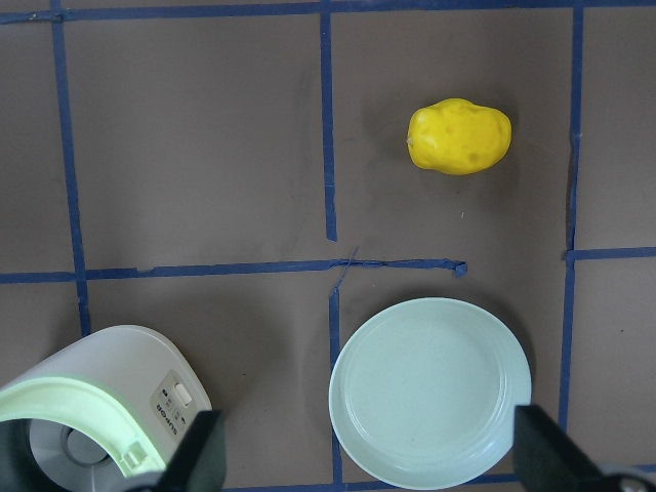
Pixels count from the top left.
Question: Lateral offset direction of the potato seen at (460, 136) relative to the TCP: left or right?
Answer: right

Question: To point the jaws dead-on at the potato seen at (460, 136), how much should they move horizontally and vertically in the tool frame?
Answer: 9.7 cm to the right; 12.7 cm up

